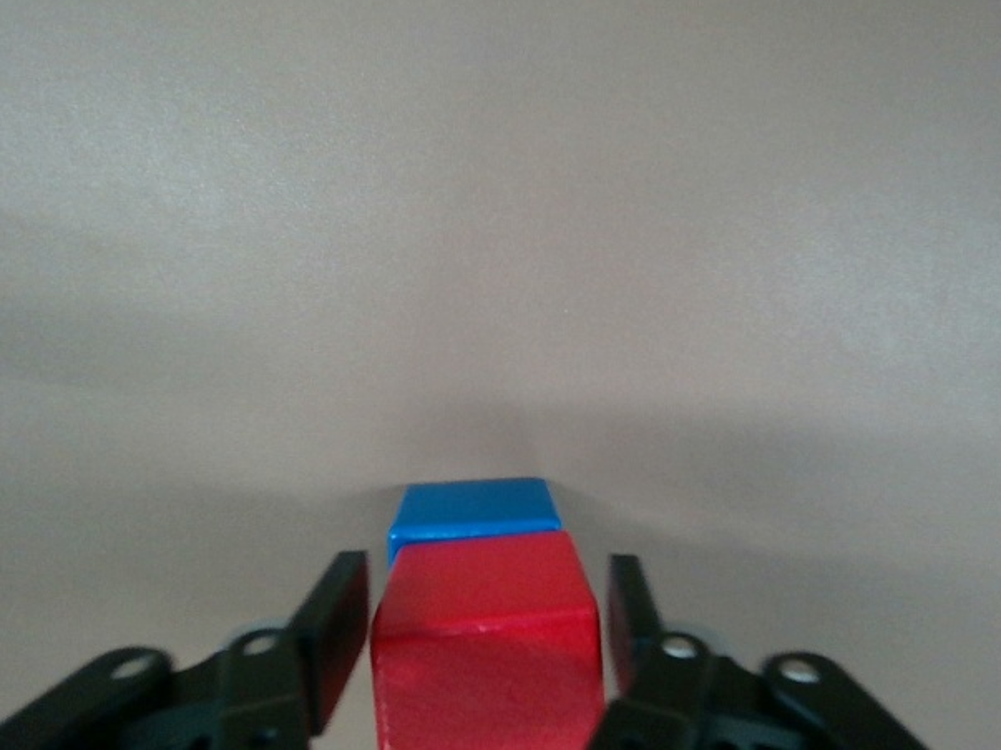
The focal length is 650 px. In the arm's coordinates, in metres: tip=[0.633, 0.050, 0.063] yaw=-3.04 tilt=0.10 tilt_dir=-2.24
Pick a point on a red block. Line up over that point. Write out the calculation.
Red block: pixel (487, 659)
Where the gripper would land: (493, 588)
Error right in the picture ≈ -0.002 m
Error up in the picture ≈ -0.003 m
Picture right, in the arm's axes = (cos(yaw), sin(yaw)) = (cos(-3.04), sin(-3.04)) = (-0.995, -0.101)
Picture up, in the arm's axes = (-sin(yaw), cos(yaw)) = (0.101, -0.995)
Move = error right · picture right + error up · picture up = -0.002 · (-0.995, -0.101) + (-0.003) · (0.101, -0.995) = (0.002, 0.003) m
New position = tip + move = (0.633, 0.050) + (0.002, 0.003) = (0.635, 0.053) m
Length of the move = √(0.002² + 0.003²) = 0.004 m
Lined up already (within 0.02 m)? 0.004 < 0.02, so yes
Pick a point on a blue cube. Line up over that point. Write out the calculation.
Blue cube: pixel (472, 510)
Where the gripper would land: (493, 588)
Error right in the picture ≈ -0.006 m
Error up in the picture ≈ 0.012 m
Picture right, in the arm's axes = (cos(yaw), sin(yaw)) = (cos(-3.04), sin(-3.04)) = (-0.995, -0.101)
Picture up, in the arm's axes = (-sin(yaw), cos(yaw)) = (0.101, -0.995)
Move = error right · picture right + error up · picture up = -0.006 · (-0.995, -0.101) + 0.012 · (0.101, -0.995) = (0.007, -0.011) m
New position = tip + move = (0.633, 0.050) + (0.007, -0.011) = (0.640, 0.039) m
Length of the move = √(0.007² + (-0.011)²) = 0.013 m
Lined up already (within 0.02 m)? 0.013 < 0.02, so yes
